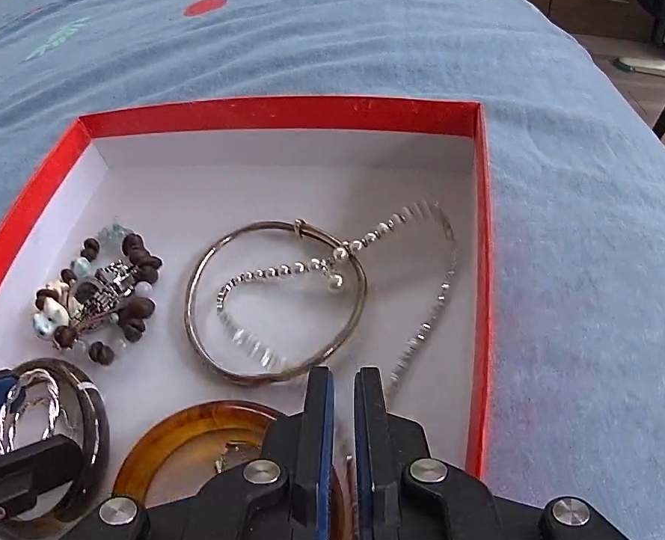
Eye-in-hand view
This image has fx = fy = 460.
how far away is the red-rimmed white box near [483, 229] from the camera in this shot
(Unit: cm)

13.5

